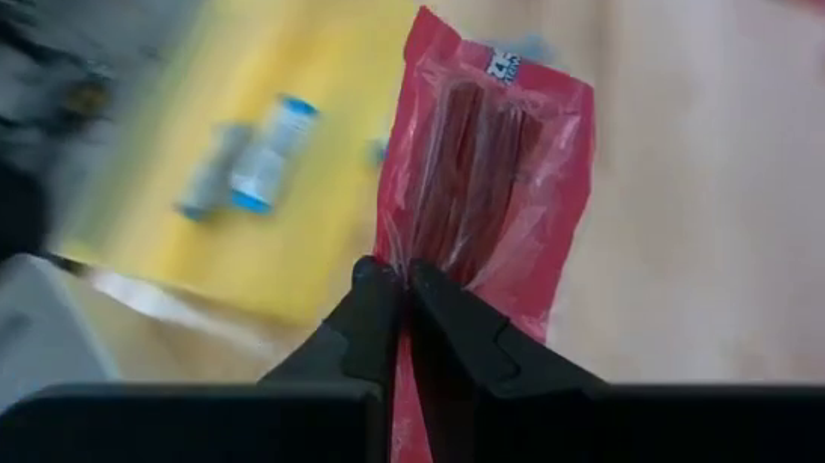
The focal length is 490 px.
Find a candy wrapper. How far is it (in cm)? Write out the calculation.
Position in the image: (484, 178)
Endpoints: (389, 145), (584, 205)
Apparent size = √((584 − 389)² + (205 − 145)²) = 204 px
True size ≈ 5.5 cm
Depth = focal length × true size ÷ apparent size = 490 × 5.5 ÷ 204 = 13.2 cm
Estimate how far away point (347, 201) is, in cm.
30.2
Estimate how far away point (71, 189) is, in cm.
244.2
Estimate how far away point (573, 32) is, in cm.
28.5
